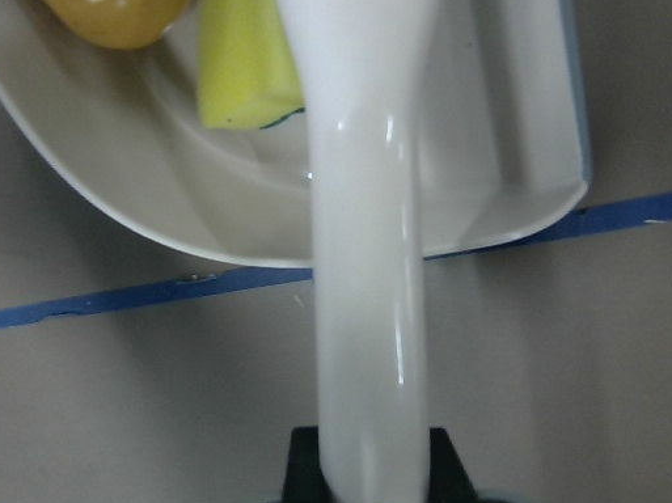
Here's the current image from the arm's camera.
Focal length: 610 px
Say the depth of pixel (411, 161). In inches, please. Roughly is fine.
5in

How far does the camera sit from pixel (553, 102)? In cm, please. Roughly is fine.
20cm

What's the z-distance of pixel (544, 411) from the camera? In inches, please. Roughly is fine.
10in

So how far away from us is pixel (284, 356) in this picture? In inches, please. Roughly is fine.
10in

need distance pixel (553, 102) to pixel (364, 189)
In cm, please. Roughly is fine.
11cm

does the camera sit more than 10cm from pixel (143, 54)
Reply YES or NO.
YES

